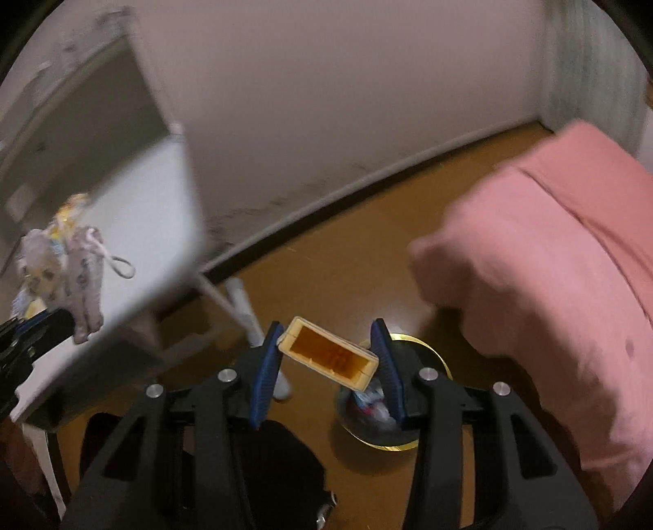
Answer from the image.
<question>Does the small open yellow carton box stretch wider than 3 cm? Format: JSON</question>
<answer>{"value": false}</answer>
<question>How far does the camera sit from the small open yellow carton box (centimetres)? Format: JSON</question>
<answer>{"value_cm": 9.2}</answer>
